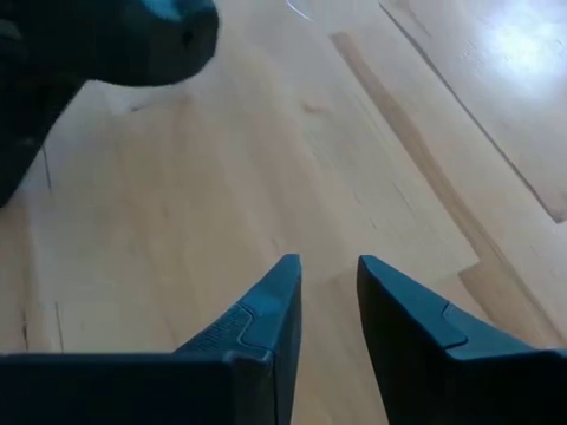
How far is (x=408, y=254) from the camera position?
16.9 centimetres

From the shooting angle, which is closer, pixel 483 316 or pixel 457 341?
pixel 457 341

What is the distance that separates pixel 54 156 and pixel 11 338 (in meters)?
0.087

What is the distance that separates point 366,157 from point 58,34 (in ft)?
0.444

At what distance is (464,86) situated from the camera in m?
0.212

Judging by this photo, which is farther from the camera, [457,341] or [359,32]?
[359,32]

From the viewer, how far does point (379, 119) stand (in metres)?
0.202

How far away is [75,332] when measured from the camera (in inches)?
6.24

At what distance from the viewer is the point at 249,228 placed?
0.177 meters

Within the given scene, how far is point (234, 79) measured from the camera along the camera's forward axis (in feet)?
0.714

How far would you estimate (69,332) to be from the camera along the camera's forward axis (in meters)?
0.159

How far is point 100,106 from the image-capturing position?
21.1 centimetres

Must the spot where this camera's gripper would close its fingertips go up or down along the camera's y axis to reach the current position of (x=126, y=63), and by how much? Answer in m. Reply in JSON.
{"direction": "up", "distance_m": 0.068}

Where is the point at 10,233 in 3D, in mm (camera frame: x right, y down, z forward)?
(-123, 9, 179)

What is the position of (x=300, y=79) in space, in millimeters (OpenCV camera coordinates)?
(10, -74, 216)

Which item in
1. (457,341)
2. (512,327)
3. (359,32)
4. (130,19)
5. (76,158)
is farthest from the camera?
(359,32)

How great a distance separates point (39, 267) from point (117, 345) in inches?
2.03

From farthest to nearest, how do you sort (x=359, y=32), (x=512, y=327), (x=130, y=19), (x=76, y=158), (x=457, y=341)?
1. (x=359, y=32)
2. (x=76, y=158)
3. (x=512, y=327)
4. (x=130, y=19)
5. (x=457, y=341)

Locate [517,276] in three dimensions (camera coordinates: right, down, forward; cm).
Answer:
(10.2, 2.8, 16.3)

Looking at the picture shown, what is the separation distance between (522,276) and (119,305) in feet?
0.564

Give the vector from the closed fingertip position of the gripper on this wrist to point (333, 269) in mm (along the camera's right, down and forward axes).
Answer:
(6, 6, 58)

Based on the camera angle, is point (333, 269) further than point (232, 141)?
No

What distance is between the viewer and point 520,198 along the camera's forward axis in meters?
0.179

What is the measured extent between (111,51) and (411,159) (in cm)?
13.8

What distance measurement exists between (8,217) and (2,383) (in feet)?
0.587

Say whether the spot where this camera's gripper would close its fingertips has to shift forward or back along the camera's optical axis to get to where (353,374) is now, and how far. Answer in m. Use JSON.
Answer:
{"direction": "forward", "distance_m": 0.039}

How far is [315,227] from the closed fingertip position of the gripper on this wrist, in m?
0.068
